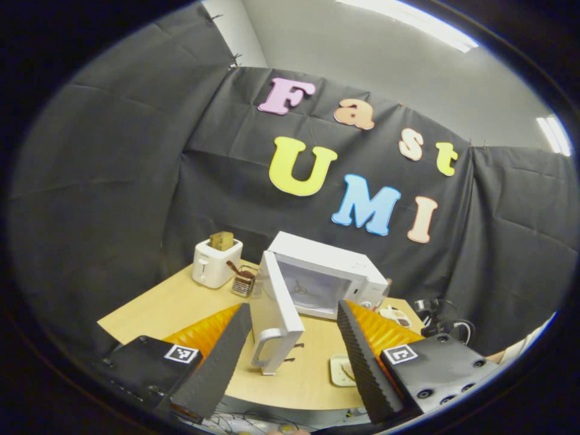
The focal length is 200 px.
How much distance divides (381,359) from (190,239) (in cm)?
112.8

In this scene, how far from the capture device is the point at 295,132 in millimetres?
1010

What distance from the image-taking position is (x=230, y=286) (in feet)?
2.374

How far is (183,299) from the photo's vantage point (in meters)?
0.538

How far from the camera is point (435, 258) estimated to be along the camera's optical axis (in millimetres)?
1029

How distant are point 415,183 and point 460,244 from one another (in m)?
0.590

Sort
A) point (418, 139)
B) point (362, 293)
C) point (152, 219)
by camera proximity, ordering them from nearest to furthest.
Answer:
1. point (362, 293)
2. point (152, 219)
3. point (418, 139)

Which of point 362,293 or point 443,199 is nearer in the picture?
point 362,293

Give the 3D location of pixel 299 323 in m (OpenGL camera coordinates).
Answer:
(0.015, -0.211, -0.291)

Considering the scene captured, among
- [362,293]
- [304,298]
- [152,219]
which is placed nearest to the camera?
[362,293]

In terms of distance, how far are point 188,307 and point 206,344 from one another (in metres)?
0.574

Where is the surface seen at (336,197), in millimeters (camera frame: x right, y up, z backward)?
(258, 130, -1054)

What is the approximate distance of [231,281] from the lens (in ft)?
2.478

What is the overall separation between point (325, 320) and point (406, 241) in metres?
0.776

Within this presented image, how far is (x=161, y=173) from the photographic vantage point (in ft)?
2.653

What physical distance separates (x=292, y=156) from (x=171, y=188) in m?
0.700

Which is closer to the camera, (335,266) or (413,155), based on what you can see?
(335,266)

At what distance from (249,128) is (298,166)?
38.3cm

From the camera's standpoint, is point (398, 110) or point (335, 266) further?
point (398, 110)

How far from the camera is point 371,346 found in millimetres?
74

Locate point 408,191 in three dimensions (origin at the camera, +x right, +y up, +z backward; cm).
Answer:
(72.8, 18.9, -101.9)

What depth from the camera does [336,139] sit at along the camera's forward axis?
102.1 centimetres

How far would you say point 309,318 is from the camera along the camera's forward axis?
0.636 meters
